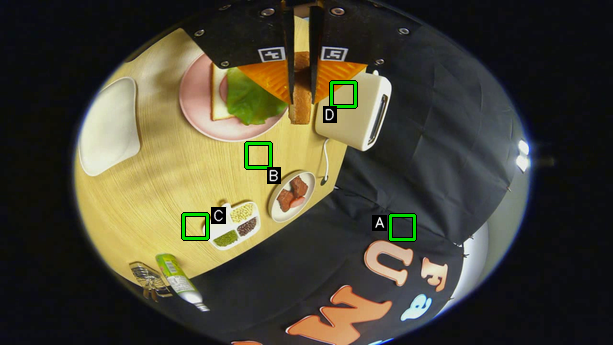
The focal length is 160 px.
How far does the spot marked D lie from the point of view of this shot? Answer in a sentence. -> It's about 31.3 cm away.
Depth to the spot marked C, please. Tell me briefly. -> 25.8 cm.
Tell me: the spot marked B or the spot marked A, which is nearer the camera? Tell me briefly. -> the spot marked B
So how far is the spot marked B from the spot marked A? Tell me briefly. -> About 105.4 cm.
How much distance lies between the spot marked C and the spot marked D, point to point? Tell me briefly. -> roughly 46.8 cm
